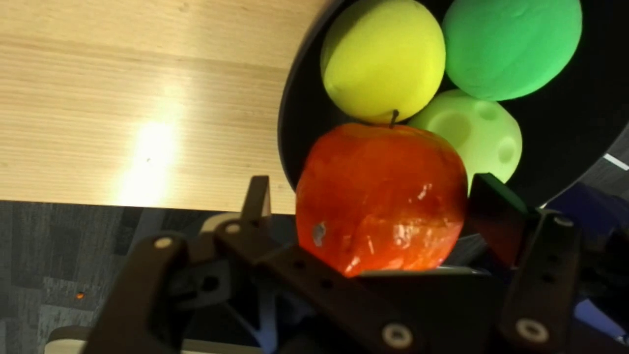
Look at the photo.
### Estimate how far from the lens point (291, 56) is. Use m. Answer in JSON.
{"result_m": 0.208}

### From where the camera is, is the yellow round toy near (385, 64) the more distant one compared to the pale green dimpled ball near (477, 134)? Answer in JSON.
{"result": false}

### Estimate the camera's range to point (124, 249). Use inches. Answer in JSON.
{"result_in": 64.6}

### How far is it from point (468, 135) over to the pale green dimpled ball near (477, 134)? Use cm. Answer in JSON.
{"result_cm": 0.4}

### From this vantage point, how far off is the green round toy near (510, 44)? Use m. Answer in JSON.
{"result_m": 0.156}

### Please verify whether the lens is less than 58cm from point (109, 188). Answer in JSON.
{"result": true}

